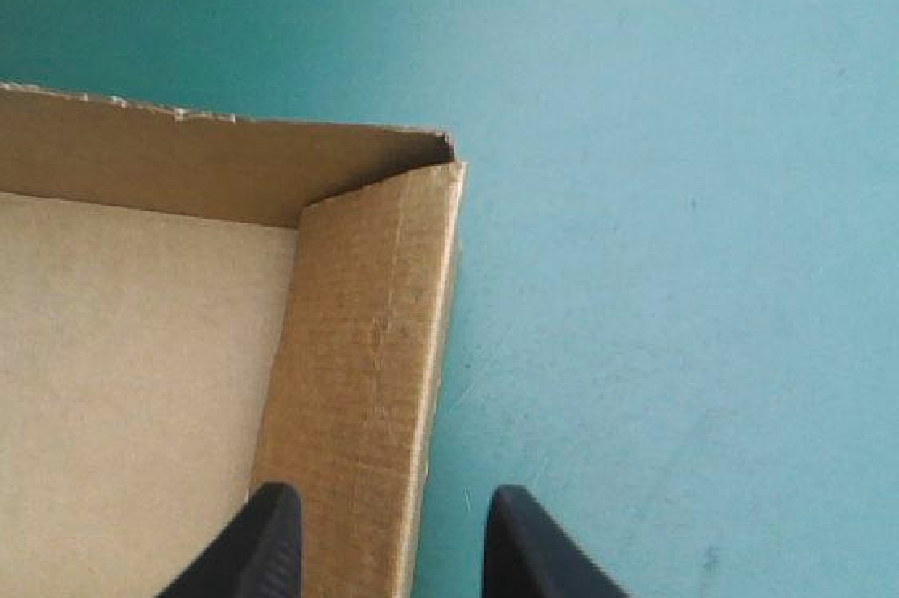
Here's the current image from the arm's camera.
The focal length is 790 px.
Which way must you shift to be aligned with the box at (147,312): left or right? left
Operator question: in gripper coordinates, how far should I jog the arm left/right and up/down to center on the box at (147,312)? left 9.7 cm and down 3.3 cm
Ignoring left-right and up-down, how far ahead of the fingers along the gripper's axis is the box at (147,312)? 20.1 cm
